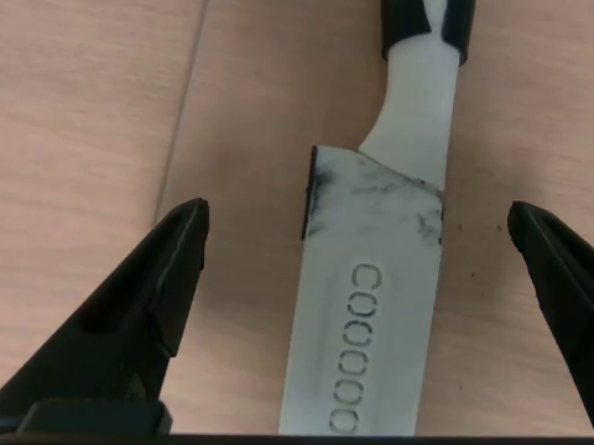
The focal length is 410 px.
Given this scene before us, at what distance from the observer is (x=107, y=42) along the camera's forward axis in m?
0.173

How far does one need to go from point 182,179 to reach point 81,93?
0.055 metres

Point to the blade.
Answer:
(370, 308)

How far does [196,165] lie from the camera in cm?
16.7

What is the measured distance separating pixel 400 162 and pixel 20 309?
0.153m

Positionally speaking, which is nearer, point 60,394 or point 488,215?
point 60,394

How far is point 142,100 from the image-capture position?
17.0 centimetres

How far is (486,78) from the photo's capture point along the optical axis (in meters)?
0.165

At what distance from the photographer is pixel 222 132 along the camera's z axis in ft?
0.550

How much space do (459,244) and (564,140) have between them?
0.065m

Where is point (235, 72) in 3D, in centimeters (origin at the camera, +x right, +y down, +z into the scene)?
(-2.5, -6.2, 17.0)

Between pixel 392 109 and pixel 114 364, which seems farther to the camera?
pixel 392 109

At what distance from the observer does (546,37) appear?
0.166 meters

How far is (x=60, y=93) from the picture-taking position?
0.563ft

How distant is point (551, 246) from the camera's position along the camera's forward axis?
10.0 cm

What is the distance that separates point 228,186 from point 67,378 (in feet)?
0.342

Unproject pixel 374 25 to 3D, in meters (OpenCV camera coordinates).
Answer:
(0.033, -0.083, 0.169)
